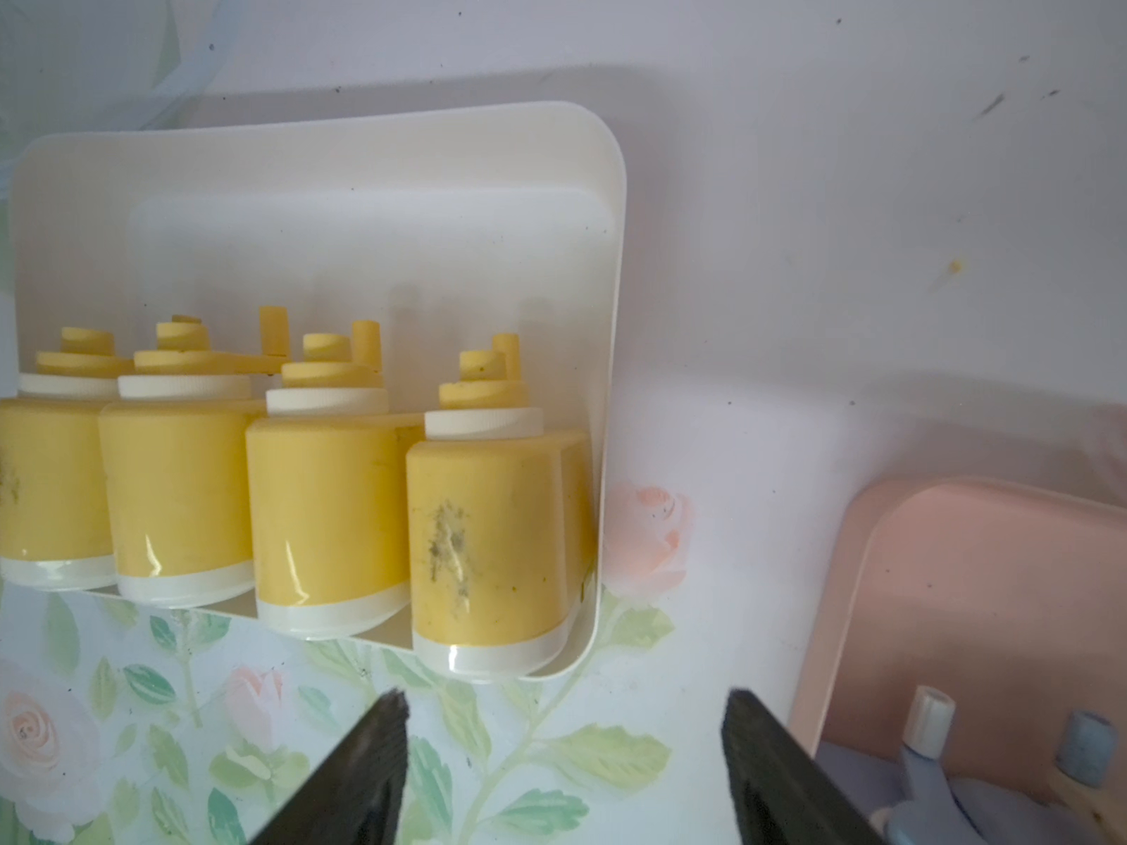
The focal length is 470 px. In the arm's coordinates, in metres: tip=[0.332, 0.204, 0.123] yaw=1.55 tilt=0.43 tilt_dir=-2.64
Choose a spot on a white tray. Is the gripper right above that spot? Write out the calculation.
White tray: pixel (444, 224)
Spot straight below the gripper: (627, 541)
Error right in the image ≈ -0.082 m
Error up in the image ≈ 0.127 m
Image right, in the arm's axes = (cos(yaw), sin(yaw)) = (cos(1.55), sin(1.55)) = (0.021, 1.000)
Image up, in the arm's axes = (-sin(yaw), cos(yaw)) = (-1.000, 0.021)
Move = error right × image right + error up × image up = -0.082 × (0.021, 1.000) + 0.127 × (-1.000, 0.021) = (-0.129, -0.079) m
Target = tip + move = (0.332, 0.204) + (-0.129, -0.079) = (0.203, 0.125) m
Length of the move = √((-0.129)² + (-0.079)²) = 0.151 m
Lined up (within 0.02 m)? 0.151 ≥ 0.02, so no
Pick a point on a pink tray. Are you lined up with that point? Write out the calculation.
Pink tray: pixel (1044, 603)
Spot straight below the gripper: (627, 541)
Error right in the image ≈ 0.149 m
Error up in the image ≈ -0.009 m
Image right, in the arm's axes = (cos(yaw), sin(yaw)) = (cos(1.55), sin(1.55)) = (0.021, 1.000)
Image up, in the arm's axes = (-sin(yaw), cos(yaw)) = (-1.000, 0.021)
Move = error right × image right + error up × image up = 0.149 × (0.021, 1.000) + (-0.009) × (-1.000, 0.021) = (0.012, 0.149) m
Target = tip + move = (0.332, 0.204) + (0.012, 0.149) = (0.344, 0.353) m
Length of the move = √(0.012² + 0.149²) = 0.149 m
Lined up (within 0.02 m)? 0.149 ≥ 0.02, so no
